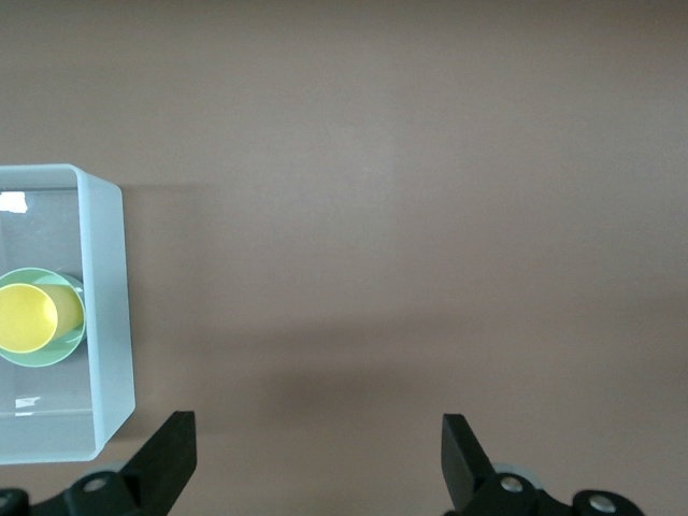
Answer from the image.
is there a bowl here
Yes.
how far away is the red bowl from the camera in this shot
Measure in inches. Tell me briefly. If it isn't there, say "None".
None
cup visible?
Yes.
